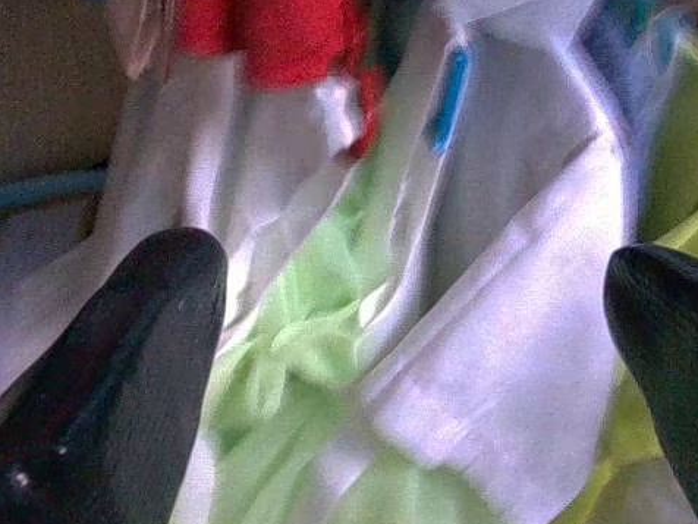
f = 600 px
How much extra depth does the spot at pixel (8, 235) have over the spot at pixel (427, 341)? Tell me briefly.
Something like 0.362 metres.

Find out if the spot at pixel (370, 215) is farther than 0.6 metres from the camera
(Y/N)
N.

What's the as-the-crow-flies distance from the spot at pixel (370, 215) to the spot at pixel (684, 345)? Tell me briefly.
Approximately 0.212 metres.

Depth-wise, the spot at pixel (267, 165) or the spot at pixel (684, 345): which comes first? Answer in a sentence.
It looks like the spot at pixel (684, 345) is nearer.

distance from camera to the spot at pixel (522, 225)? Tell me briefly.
Looks like 0.244 metres.

